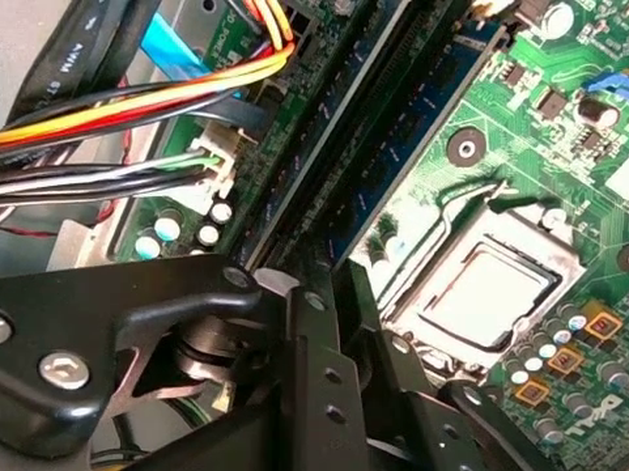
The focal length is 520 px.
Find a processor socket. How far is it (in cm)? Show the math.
Pixel: (498, 274)
Endpoints: (422, 345), (542, 229)
Size in pixels = sqrt((542 - 422)^2 + (345 - 229)^2) = 167 px
True size ≈ 5.7 cm
Distance from the camera = focal length * true size / size in pixels = 520 * 5.7 / 167 = 17.7 cm
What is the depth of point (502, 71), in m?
0.144
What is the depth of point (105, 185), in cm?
11.6
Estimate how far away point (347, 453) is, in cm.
7.9
